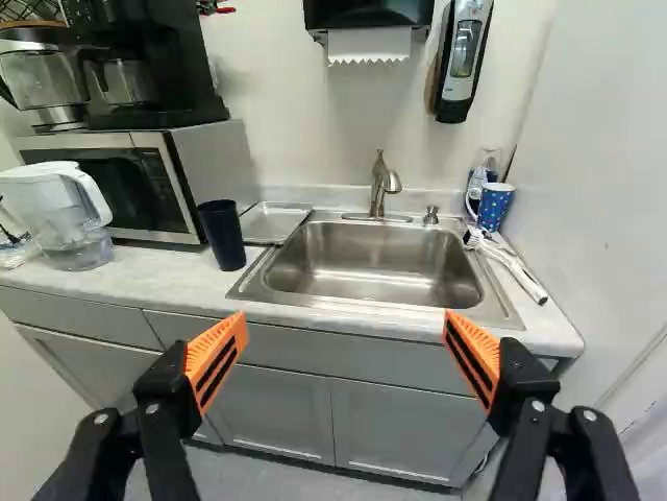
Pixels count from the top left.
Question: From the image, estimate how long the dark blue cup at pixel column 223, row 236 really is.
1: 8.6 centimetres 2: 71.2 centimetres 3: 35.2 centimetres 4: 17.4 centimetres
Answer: 4

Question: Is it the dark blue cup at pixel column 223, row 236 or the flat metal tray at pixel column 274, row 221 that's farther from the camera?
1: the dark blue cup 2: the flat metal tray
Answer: 2

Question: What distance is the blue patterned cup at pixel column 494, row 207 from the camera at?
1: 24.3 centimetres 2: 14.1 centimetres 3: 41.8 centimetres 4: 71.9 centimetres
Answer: 4

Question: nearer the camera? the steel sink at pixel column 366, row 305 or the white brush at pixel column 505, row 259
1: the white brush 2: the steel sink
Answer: 2

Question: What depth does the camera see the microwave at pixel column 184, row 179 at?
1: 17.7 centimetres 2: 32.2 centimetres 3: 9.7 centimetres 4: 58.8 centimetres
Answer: 4

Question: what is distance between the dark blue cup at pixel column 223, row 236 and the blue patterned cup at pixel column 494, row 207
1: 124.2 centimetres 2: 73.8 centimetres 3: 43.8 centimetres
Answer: 2

